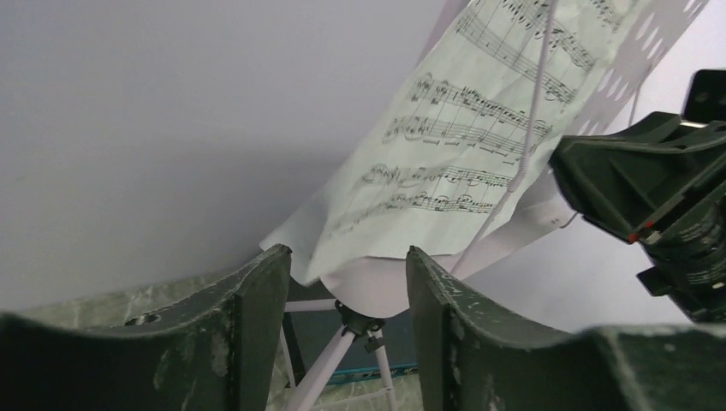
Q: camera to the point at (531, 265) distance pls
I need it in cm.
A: 90.2
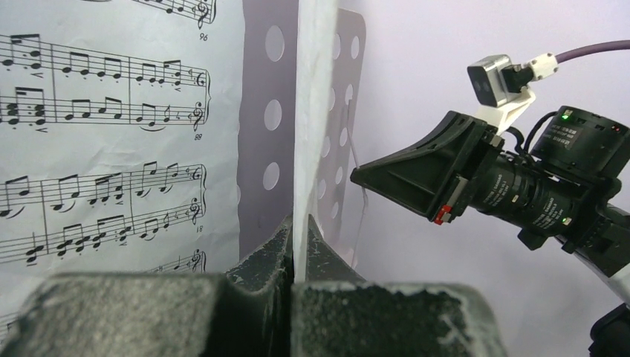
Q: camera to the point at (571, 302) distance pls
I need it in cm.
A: 69.8
